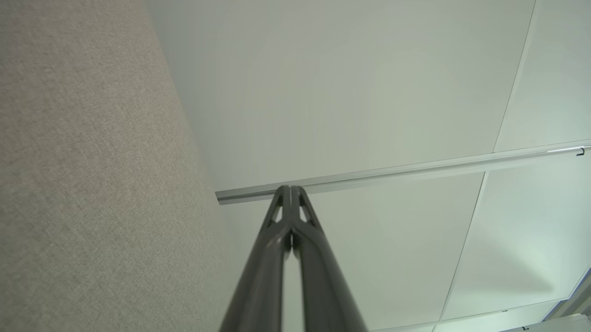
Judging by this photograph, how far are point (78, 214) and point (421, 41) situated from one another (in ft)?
2.48

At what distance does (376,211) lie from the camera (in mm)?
889

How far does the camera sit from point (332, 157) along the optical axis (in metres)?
0.76

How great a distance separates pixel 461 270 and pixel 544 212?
43.2 centimetres

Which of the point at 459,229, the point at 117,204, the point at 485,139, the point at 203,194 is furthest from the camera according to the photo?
the point at 459,229

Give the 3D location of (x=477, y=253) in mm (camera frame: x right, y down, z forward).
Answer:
(850, 371, 1025)

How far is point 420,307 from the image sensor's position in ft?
3.81

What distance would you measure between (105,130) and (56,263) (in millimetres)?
114

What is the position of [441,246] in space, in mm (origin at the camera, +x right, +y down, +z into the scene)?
(662, 331, 1012)

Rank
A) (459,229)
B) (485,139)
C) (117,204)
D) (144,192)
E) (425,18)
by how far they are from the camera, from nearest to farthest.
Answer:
(117,204)
(144,192)
(425,18)
(485,139)
(459,229)

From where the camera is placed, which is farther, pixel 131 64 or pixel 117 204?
pixel 131 64

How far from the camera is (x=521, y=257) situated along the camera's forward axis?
3.512 feet

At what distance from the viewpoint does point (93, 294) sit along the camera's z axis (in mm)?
159

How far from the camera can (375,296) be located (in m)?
1.15

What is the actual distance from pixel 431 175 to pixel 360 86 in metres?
0.43

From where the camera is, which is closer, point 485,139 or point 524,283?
point 485,139

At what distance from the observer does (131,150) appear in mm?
227

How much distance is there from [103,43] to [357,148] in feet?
2.18

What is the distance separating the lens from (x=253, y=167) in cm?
76.0

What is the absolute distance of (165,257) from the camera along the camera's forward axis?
0.25 m

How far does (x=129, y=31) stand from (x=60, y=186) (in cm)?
21.5

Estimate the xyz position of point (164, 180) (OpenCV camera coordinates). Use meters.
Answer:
(-0.162, 0.007, 0.277)

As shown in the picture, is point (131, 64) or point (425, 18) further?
point (425, 18)
